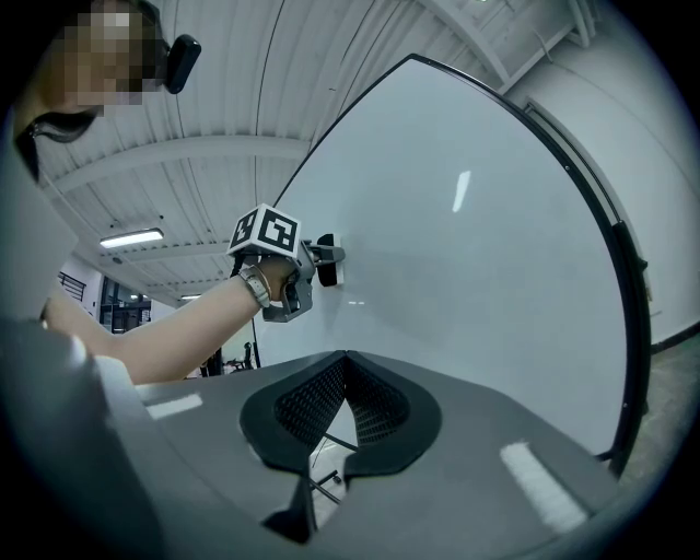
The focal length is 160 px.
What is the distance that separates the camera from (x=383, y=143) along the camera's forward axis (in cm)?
25.8

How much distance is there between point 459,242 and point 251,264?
29.1cm

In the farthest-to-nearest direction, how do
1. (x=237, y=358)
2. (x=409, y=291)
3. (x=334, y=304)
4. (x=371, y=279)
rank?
(x=237, y=358)
(x=334, y=304)
(x=371, y=279)
(x=409, y=291)

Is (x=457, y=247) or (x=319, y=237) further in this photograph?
(x=319, y=237)

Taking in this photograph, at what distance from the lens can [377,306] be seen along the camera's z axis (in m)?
0.267

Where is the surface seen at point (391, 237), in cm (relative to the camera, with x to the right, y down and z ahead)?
(6.4, -6.1, 25.2)

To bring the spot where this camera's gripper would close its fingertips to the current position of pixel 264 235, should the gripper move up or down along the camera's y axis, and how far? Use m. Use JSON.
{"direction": "up", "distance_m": 0.103}

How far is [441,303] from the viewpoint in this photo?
0.199 meters

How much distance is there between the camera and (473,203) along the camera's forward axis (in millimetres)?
169

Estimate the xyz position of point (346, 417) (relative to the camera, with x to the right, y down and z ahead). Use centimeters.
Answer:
(-0.9, 31.0, 29.7)

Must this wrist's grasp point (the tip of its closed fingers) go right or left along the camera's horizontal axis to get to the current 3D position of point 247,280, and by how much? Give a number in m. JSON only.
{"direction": "left", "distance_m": 0.124}

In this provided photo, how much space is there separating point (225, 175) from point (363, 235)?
1831 mm

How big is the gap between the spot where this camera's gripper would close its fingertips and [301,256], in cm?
15.3

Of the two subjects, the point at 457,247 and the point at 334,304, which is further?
the point at 334,304

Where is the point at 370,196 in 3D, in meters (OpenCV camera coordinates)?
(0.036, -0.145, 0.280)

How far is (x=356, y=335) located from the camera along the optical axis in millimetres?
299

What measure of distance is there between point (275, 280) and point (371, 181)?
9.41 inches

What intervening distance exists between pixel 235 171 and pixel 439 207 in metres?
1.875

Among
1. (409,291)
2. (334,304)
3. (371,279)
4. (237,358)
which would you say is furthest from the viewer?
(237,358)

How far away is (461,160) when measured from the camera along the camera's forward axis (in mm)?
173

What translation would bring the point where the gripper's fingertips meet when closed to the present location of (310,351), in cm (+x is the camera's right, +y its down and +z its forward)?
(-9.9, 14.6, 30.0)

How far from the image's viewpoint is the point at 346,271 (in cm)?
31.8

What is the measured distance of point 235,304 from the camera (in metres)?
0.177

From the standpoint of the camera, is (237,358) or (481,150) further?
(237,358)

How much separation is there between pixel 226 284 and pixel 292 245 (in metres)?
0.100

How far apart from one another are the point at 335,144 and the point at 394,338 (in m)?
0.457

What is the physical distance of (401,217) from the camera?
0.783 feet
